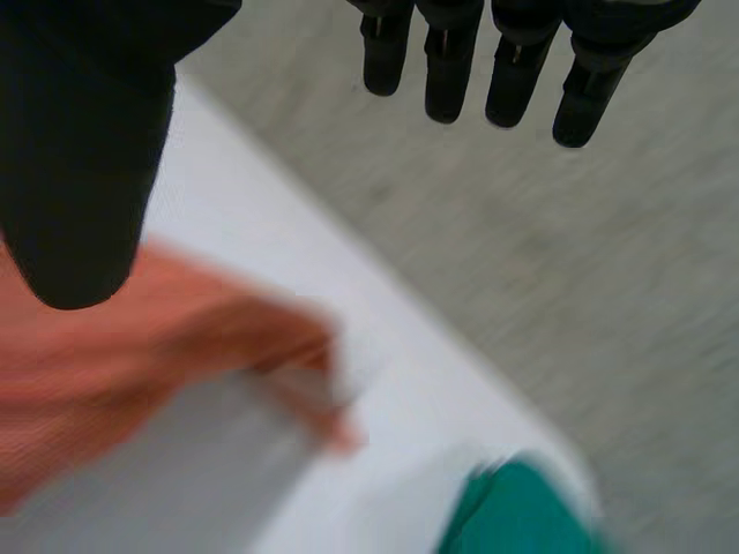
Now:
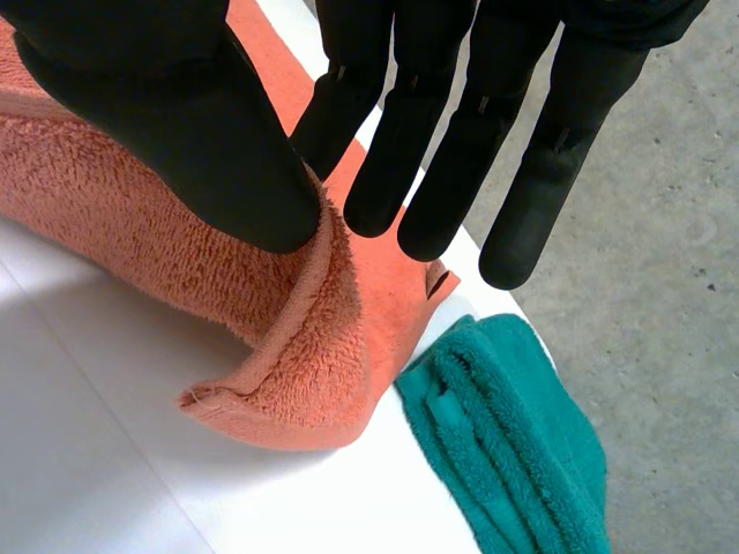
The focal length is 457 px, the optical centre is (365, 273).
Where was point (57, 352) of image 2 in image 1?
out of view
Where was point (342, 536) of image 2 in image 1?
out of view
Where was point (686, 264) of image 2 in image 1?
[695, 345]
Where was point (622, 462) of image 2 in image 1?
out of view
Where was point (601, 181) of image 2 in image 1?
[585, 273]
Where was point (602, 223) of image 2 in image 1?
[596, 314]
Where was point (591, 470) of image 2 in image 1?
out of view
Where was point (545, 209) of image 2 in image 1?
moved
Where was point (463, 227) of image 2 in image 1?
[454, 339]
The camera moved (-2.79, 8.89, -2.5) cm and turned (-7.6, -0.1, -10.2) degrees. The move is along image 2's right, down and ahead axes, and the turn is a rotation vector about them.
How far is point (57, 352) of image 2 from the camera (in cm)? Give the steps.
Match in image 1: out of view, so can't triangulate
Depth by eye ~ 15.4 cm
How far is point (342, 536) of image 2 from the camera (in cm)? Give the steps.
Match in image 1: out of view, so can't triangulate
Depth by eye ~ 20.5 cm
